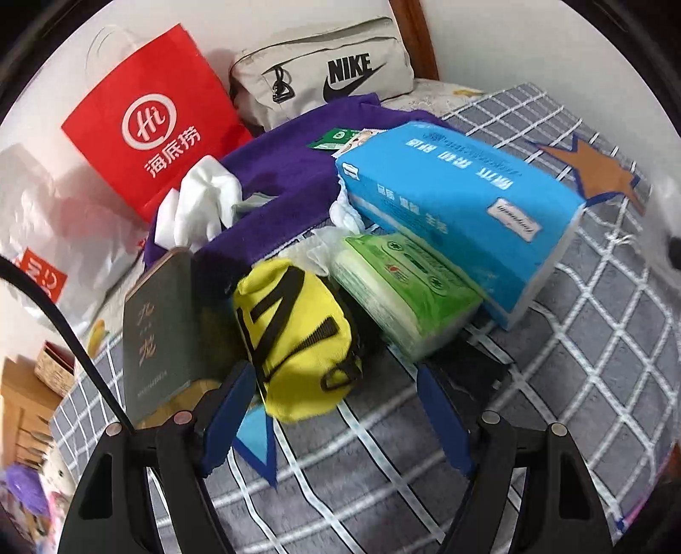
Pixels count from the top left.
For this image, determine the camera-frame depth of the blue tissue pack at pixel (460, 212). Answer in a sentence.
It's roughly 115 mm from the lens.
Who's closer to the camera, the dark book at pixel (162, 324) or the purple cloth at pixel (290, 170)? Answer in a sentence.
The dark book is nearer the lens.
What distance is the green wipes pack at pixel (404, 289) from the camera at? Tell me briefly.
Approximately 123 mm.
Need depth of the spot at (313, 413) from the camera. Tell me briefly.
Roughly 134 mm from the viewpoint.
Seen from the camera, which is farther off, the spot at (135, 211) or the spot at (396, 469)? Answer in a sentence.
I think the spot at (135, 211).
